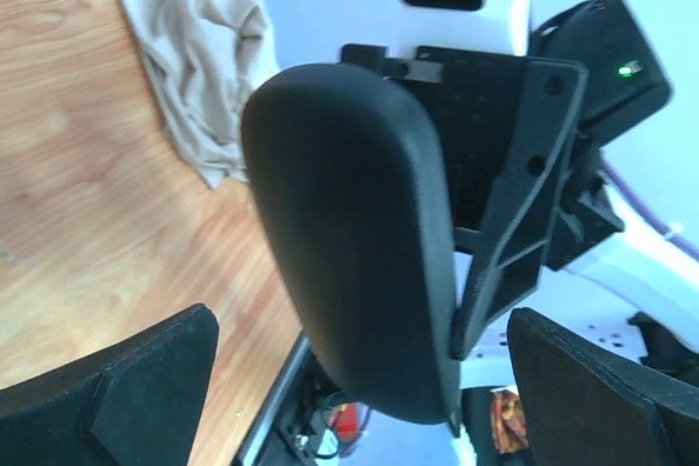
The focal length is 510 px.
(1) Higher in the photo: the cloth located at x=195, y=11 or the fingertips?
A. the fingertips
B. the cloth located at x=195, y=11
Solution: B. the cloth located at x=195, y=11
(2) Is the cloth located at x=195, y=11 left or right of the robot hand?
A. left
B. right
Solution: A. left
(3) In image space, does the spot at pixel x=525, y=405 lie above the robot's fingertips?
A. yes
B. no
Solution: B. no
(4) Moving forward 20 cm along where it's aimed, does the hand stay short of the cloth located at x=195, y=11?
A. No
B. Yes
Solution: B. Yes
